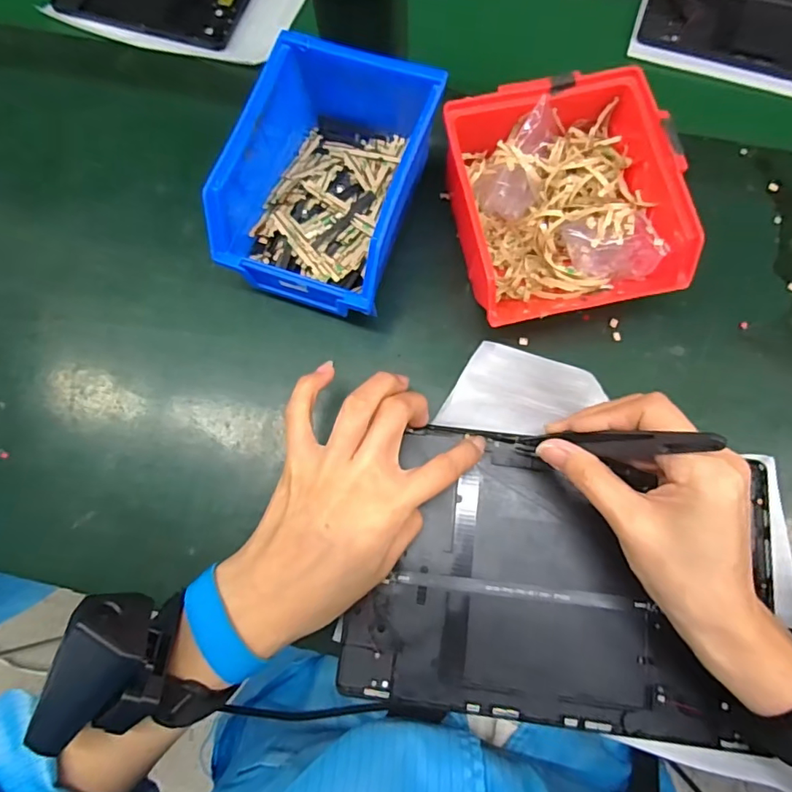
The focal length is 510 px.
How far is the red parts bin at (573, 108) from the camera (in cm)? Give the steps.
Opposite edges: (452, 212), (686, 164)
Actual size ≈ 14.9 cm
Apparent size = sqrt((686 - 452)^2 + (212 - 164)^2) = 239 px
Distance from the camera = focal length * actual size / apparent size = 510 * 14.9 / 239 = 31.8 cm
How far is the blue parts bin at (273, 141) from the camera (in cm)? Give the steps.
Opposite edges: (356, 49), (274, 294)
Actual size ≈ 16.4 cm
Apparent size = sqrt((356 - 274)^2 + (294 - 49)^2) = 258 px
Distance from the camera = focal length * actual size / apparent size = 510 * 16.4 / 258 = 32.4 cm
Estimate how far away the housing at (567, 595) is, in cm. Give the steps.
Opposite edges: (336, 688), (748, 734)
Actual size ≈ 24.0 cm
Apparent size = sqrt((748 - 336)^2 + (734 - 688)^2) = 415 px
Distance from the camera = focal length * actual size / apparent size = 510 * 24.0 / 415 = 29.5 cm
